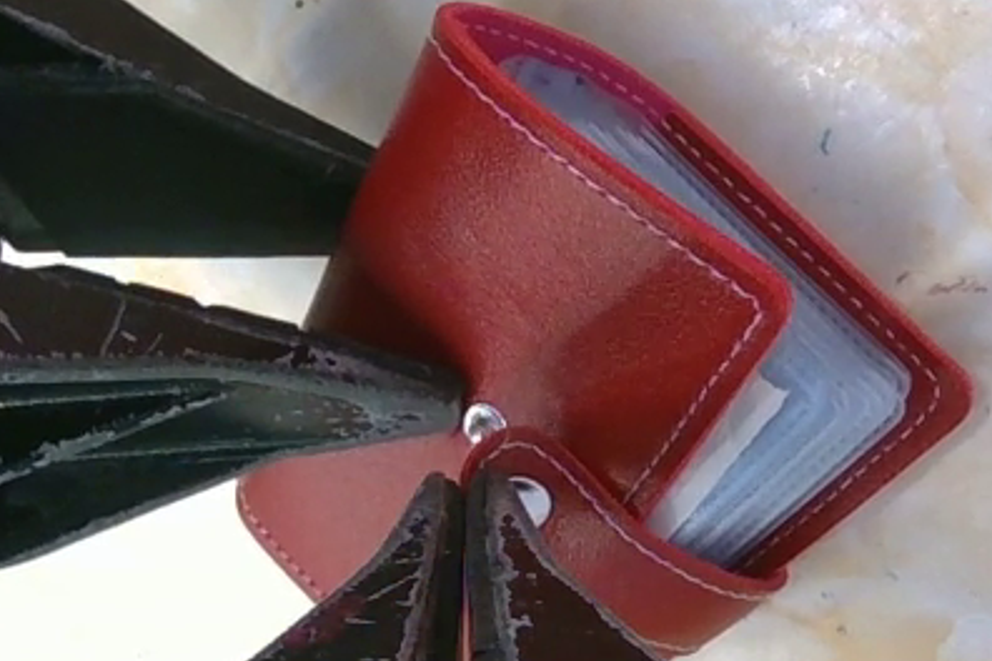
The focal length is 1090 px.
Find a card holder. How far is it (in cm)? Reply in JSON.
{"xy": [705, 386], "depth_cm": 13.5}
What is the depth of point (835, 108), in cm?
14.4
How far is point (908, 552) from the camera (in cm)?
15.7
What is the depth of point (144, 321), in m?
0.13
